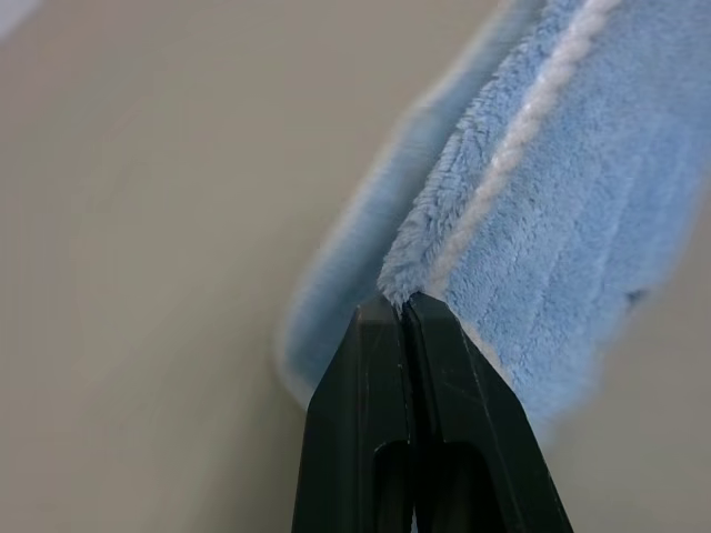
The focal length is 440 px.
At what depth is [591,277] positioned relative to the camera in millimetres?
120

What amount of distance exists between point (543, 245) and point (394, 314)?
0.189 feet

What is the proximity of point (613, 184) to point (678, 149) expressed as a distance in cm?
2.6

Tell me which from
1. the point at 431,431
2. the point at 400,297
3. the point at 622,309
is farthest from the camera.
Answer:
the point at 622,309

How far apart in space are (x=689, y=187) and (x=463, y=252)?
0.08 metres

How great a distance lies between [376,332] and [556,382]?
0.215ft

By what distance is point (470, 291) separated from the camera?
10.7 cm

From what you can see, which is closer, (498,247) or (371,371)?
(371,371)

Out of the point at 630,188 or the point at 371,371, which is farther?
the point at 630,188

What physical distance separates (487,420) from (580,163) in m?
0.09

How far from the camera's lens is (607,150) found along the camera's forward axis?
0.412 ft

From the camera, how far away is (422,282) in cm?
9.6

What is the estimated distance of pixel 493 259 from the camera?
11.1 centimetres

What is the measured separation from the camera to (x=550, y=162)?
118mm

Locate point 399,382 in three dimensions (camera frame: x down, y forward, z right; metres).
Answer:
(0.017, 0.065, 0.006)

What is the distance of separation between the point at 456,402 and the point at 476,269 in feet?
0.17

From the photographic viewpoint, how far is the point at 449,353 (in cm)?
7.0

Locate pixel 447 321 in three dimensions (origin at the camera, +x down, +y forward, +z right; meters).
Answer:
(0.009, 0.076, 0.016)

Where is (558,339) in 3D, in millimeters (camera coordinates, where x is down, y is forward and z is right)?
(19, 115, 53)

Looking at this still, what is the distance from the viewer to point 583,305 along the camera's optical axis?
0.389ft

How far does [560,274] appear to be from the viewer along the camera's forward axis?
11.7 cm

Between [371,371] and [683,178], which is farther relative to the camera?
[683,178]

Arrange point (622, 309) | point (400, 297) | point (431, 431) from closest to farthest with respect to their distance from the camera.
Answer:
1. point (431, 431)
2. point (400, 297)
3. point (622, 309)
